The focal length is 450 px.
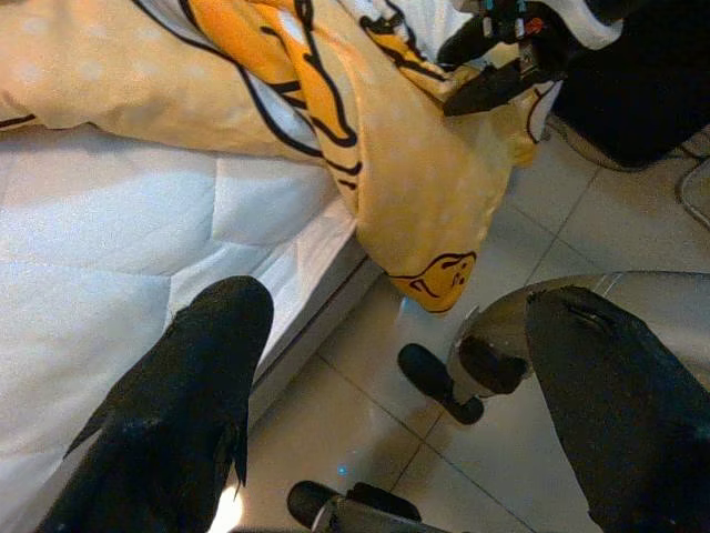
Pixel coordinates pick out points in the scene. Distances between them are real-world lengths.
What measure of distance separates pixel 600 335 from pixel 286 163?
0.898ft

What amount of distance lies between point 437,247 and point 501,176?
115 mm

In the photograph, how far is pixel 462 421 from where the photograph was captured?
0.832m

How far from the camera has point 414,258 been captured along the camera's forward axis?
0.446 m

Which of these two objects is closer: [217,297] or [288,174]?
[217,297]

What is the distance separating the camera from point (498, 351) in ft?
1.690

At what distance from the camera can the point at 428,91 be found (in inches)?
13.04

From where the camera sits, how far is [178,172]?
0.932ft

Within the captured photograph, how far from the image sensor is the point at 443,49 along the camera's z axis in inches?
12.61

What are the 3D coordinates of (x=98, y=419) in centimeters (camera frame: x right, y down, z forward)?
(-3.6, 2.1, 6.3)

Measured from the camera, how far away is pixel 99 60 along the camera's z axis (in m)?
0.238

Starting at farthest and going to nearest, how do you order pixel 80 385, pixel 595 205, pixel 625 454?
pixel 595 205, pixel 80 385, pixel 625 454

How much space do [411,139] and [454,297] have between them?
0.256 metres

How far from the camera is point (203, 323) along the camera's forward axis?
3.10 inches

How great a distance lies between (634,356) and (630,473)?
17mm

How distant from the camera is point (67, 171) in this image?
0.262 meters

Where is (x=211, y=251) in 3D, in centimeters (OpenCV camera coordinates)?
(-9.6, -1.3, 30.0)

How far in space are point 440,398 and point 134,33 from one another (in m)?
0.746

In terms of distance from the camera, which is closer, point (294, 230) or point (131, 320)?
point (131, 320)

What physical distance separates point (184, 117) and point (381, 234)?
18.1cm

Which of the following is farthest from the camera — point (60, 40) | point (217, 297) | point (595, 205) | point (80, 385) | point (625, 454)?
point (595, 205)

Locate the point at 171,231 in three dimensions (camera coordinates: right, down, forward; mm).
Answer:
(-115, -25, 282)
